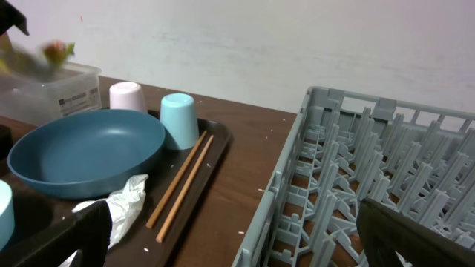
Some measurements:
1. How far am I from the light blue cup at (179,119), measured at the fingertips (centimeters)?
roughly 33 cm
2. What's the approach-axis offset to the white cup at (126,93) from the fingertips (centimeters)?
roughly 36 cm
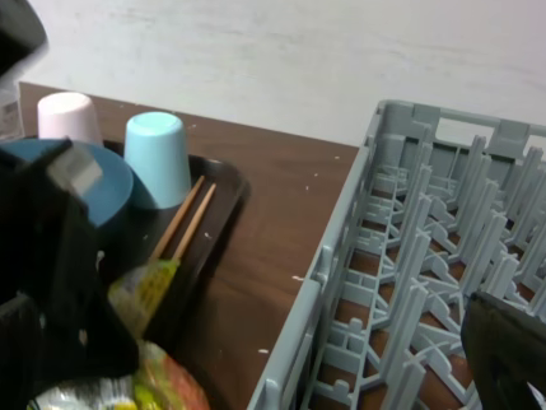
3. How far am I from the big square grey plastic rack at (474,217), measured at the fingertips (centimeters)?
roughly 33 cm
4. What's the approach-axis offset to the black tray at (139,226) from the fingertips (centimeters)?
roughly 28 cm
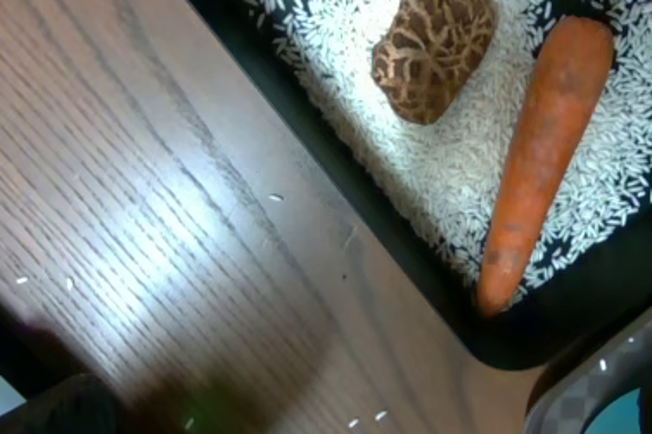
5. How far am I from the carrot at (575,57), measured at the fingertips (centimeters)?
roughly 17 cm
